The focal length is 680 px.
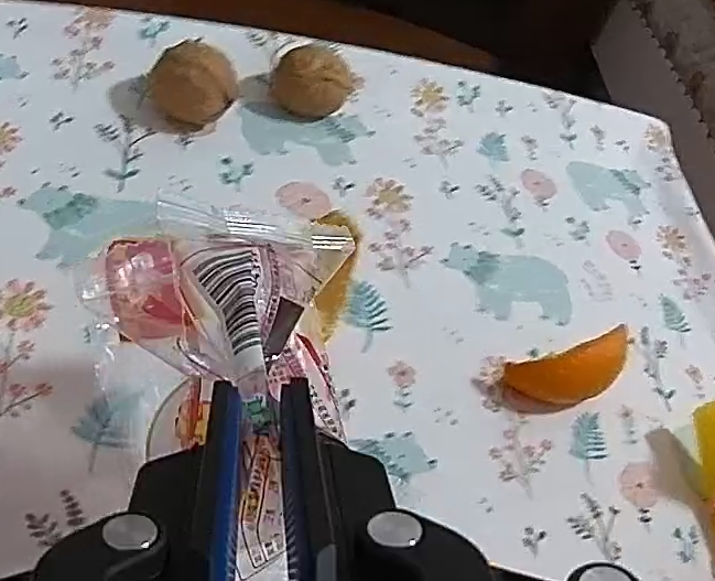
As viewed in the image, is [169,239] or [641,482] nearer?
[169,239]

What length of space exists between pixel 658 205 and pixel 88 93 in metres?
0.32

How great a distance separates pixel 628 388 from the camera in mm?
285

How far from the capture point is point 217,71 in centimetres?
27.3

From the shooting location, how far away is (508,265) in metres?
0.30

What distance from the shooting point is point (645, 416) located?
279 millimetres

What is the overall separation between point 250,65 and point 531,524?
24.3 centimetres

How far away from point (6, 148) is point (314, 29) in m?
1.18

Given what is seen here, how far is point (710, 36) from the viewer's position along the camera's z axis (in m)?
1.01

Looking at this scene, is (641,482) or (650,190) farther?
(650,190)

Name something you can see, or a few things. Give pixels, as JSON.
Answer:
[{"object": "clear plastic wrapper", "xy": [209, 296]}]

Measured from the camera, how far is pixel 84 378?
0.20 metres

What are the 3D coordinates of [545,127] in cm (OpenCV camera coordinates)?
(11.3, -9.3, 38.3)

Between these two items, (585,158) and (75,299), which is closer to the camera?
(75,299)

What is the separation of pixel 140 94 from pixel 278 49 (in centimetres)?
8.0

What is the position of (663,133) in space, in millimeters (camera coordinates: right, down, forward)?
(213, -101, 425)

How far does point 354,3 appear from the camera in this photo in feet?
4.64

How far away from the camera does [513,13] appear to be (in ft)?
4.55
